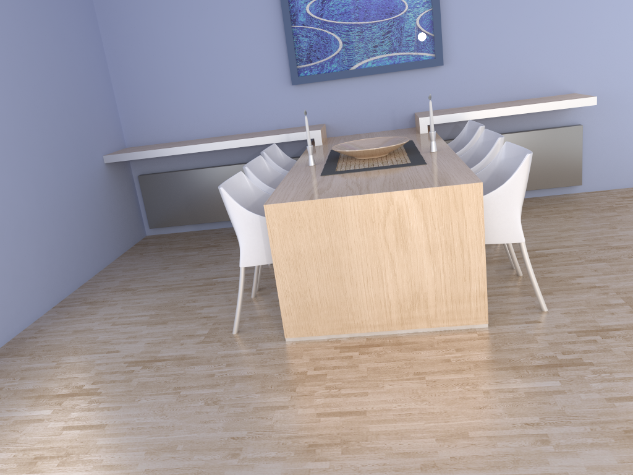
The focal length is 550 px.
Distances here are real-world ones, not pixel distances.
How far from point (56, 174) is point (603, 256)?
3652 millimetres

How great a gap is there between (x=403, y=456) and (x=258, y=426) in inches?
23.1

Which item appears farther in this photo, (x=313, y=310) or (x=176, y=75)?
(x=176, y=75)

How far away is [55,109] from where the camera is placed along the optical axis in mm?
3927

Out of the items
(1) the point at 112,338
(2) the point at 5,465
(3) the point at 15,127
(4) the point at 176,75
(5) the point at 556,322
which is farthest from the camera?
(4) the point at 176,75

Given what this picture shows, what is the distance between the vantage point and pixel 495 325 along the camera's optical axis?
2.67m

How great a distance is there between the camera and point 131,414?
2.33m

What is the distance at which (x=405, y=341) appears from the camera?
262 cm

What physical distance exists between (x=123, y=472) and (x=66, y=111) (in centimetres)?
299

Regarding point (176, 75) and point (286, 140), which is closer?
point (286, 140)

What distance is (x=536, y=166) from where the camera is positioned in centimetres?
460

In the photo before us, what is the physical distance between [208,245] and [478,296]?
263 centimetres

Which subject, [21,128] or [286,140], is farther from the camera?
[286,140]

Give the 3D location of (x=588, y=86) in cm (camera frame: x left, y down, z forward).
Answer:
(-221, -122, 445)

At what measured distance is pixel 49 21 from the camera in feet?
13.0

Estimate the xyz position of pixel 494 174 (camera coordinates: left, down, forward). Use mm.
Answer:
(-978, -349, 3015)

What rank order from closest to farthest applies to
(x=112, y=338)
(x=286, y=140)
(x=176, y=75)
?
1. (x=112, y=338)
2. (x=286, y=140)
3. (x=176, y=75)

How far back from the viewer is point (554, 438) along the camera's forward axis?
186cm

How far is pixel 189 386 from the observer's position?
2.48 m

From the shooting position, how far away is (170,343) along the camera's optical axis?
2.93m

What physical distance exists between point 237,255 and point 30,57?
197 cm

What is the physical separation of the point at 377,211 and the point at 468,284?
0.56 metres

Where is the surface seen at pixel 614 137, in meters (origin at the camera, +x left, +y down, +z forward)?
(-2.47, -0.83, 4.55)
